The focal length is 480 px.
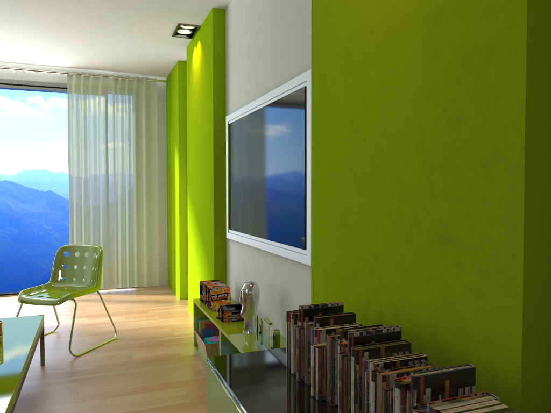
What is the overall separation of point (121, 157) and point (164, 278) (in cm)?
161

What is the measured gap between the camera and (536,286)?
1081mm

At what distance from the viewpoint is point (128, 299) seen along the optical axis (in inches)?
210

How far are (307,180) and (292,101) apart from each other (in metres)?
0.45

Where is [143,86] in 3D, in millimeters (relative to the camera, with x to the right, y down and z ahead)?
(-1611, -1467, 5820)

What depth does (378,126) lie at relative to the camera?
5.23ft

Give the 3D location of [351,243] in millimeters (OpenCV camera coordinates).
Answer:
(281, 137, 1774)

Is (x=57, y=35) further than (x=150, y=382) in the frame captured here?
Yes

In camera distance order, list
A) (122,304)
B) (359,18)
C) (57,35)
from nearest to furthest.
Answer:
(359,18) → (57,35) → (122,304)

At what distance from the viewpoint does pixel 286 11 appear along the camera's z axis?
259cm

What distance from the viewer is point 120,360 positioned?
340 centimetres

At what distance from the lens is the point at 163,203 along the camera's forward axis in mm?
6082

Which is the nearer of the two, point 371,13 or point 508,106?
point 508,106

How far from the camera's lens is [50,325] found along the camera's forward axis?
169 inches

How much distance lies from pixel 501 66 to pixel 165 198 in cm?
534

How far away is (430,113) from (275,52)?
5.23 feet

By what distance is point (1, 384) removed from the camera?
6.92 feet

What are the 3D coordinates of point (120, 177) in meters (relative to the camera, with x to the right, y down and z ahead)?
(-1.86, -0.35, 5.75)

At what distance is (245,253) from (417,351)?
6.65 feet

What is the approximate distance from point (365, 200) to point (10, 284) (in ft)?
37.5

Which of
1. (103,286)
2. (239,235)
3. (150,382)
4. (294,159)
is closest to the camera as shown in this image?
(294,159)

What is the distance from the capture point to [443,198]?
4.28 ft

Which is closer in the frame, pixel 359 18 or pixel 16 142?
pixel 359 18
